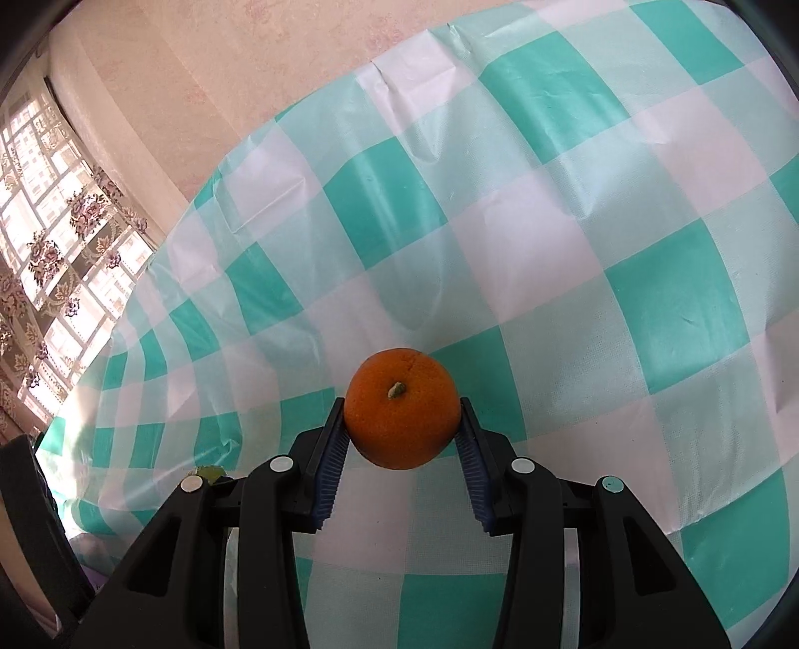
### Can the hand, opened 4 inches, get around the orange?
Yes

### the depth at the orange?
About 4 inches

